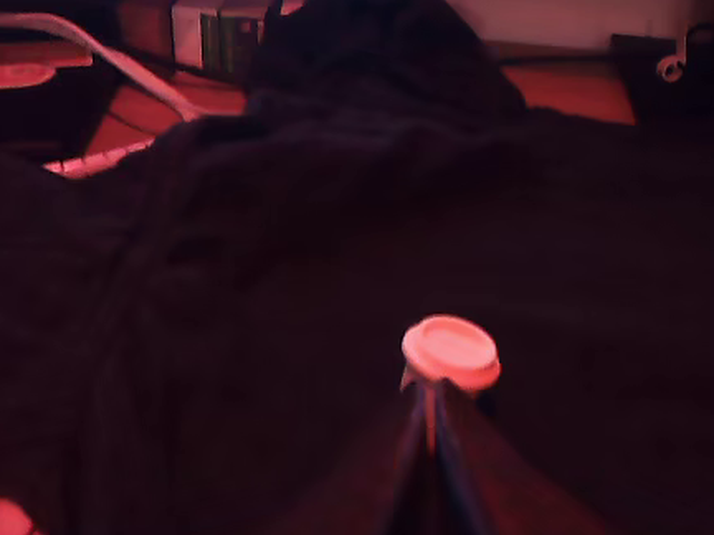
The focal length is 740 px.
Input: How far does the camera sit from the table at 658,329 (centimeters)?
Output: 34.1 centimeters
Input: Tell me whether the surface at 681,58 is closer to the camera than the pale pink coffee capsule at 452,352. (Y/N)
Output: N
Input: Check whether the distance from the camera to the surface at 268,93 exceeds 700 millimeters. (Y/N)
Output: N
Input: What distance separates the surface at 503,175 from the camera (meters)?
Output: 0.412 meters
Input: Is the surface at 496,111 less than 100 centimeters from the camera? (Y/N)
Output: Y
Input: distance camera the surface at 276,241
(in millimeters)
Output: 346 millimeters
